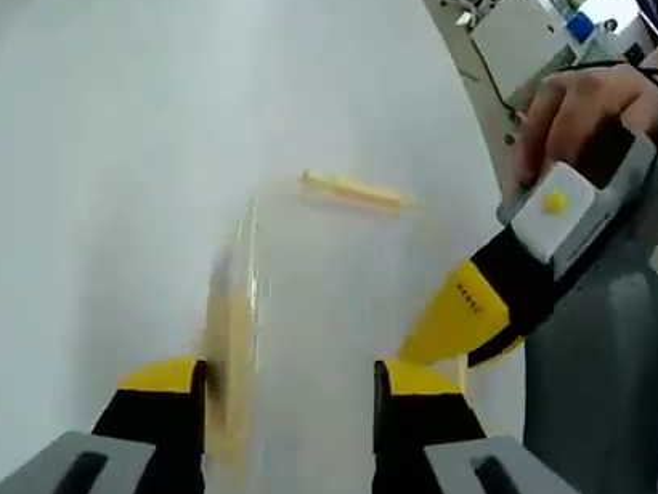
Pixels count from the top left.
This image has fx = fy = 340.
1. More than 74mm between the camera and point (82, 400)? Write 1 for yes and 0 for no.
1
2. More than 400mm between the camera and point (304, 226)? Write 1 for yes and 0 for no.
0
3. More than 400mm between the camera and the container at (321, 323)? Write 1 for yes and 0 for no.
0
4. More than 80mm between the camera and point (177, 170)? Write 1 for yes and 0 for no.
1
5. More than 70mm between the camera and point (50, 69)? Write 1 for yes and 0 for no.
1
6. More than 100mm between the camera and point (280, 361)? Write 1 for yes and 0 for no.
1
